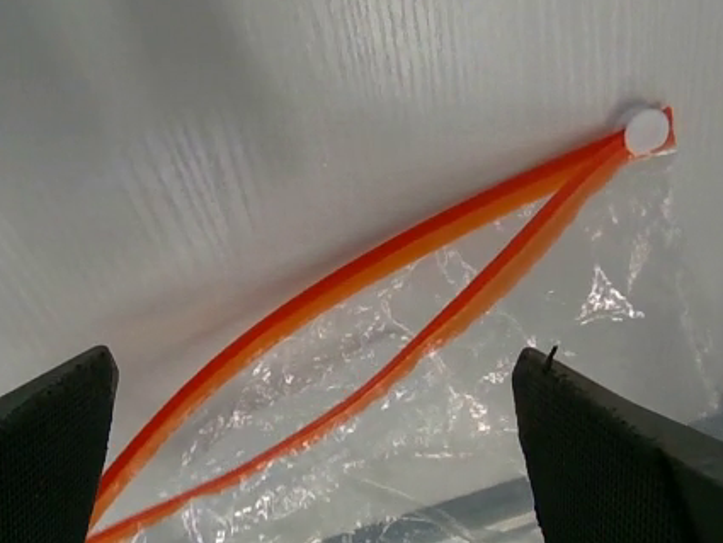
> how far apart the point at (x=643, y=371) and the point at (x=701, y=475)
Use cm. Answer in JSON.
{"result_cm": 27.2}
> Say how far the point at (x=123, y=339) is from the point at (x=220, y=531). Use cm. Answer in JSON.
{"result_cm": 11.9}
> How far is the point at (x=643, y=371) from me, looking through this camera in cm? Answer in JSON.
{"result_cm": 33.6}
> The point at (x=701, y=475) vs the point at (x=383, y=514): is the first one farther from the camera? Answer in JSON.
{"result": false}
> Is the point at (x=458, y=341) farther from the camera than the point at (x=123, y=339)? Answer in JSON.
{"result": true}
